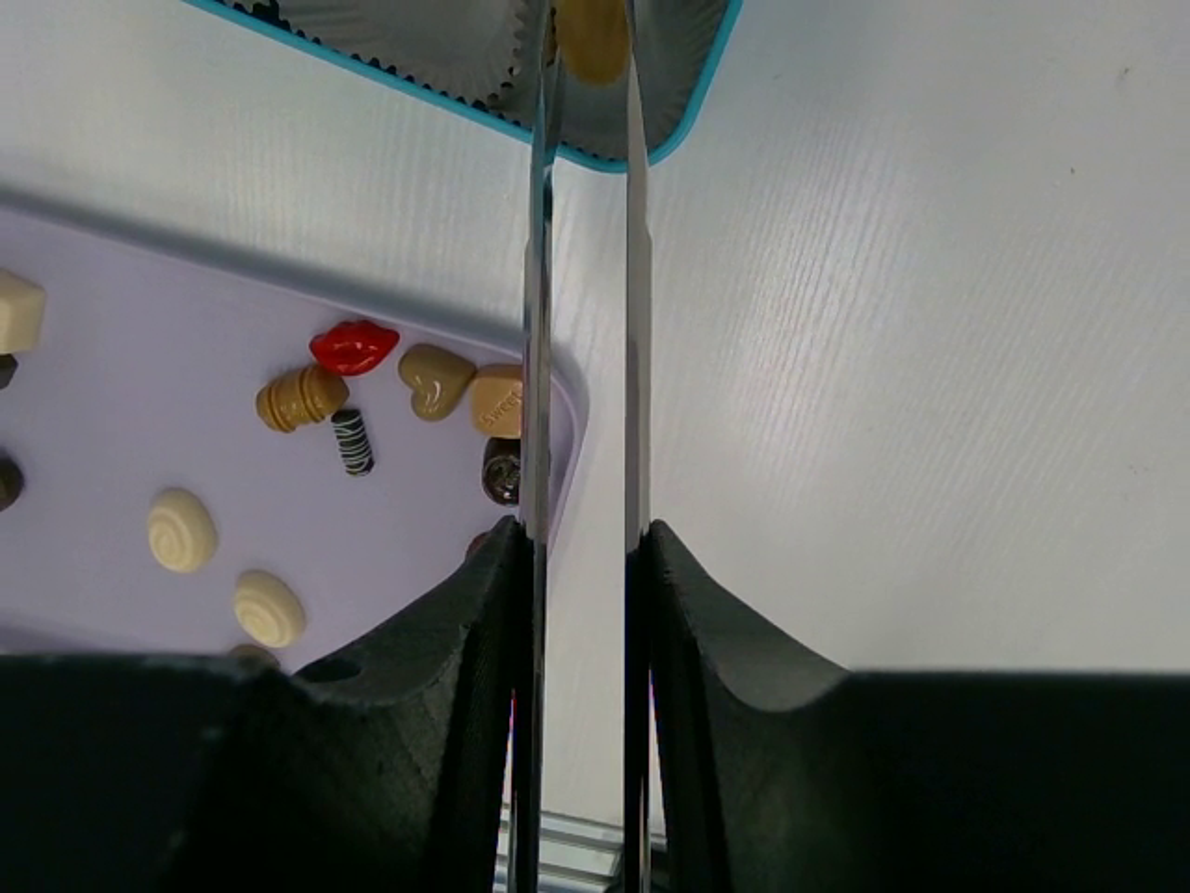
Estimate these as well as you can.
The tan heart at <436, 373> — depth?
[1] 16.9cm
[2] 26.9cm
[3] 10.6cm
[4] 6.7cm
[2] 26.9cm
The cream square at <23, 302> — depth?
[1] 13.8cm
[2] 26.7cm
[2] 26.7cm
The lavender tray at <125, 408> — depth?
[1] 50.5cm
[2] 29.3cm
[2] 29.3cm
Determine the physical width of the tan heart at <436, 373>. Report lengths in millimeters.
25mm
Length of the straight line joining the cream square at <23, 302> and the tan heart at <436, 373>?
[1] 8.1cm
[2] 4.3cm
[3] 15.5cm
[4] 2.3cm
[3] 15.5cm
